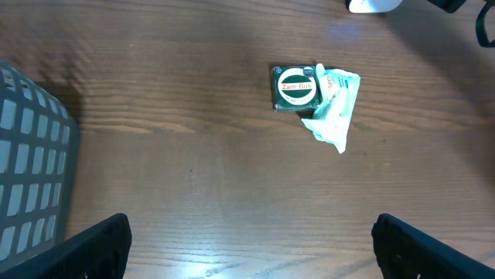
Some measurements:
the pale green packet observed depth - 346 mm
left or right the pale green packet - Right
